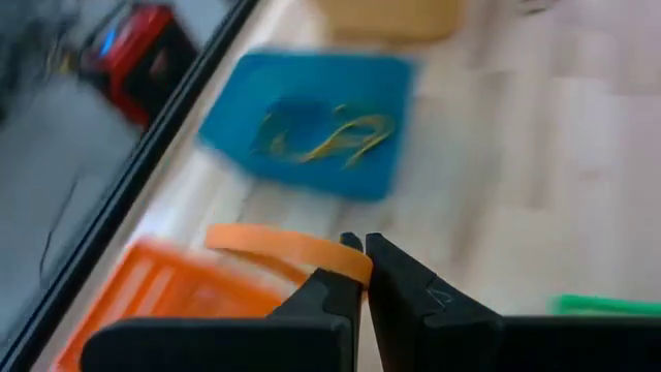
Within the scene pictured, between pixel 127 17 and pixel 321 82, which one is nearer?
pixel 321 82

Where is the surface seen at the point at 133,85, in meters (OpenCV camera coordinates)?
(-0.857, -0.446, 1.422)

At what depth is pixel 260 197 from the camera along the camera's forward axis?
0.341 m

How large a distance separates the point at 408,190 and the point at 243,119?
7.49 inches

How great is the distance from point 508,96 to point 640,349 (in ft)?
1.154

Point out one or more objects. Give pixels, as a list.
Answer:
- thin orange rubber band (286, 248)

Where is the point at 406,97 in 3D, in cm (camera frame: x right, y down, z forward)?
(7.2, -9.1, 33.1)

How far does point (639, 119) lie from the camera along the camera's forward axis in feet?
0.973

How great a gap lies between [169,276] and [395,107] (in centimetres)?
27.3

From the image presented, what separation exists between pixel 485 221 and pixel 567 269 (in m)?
0.067

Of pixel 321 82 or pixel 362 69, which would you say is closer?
pixel 362 69

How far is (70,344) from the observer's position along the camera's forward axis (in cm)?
24.7

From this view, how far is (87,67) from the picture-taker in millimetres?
1328

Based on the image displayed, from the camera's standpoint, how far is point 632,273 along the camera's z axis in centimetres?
24.4

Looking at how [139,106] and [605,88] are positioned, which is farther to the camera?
[139,106]

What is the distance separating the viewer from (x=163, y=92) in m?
1.565

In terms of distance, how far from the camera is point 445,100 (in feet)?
1.147

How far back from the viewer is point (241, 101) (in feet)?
1.161
